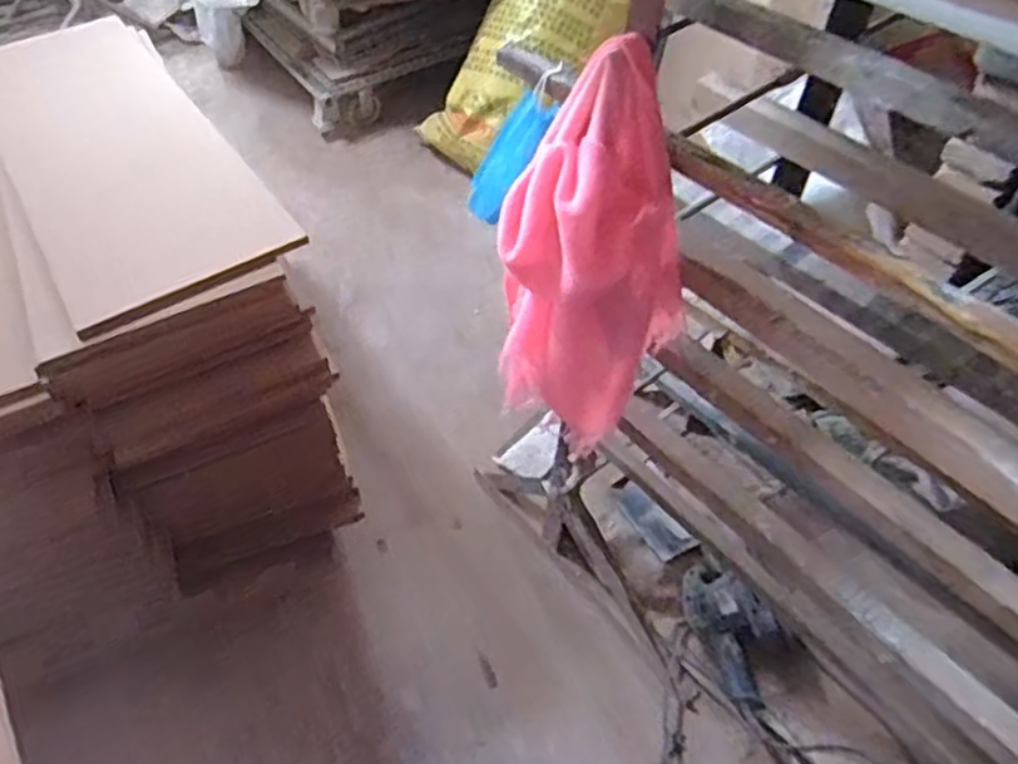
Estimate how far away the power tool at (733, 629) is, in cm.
133.9
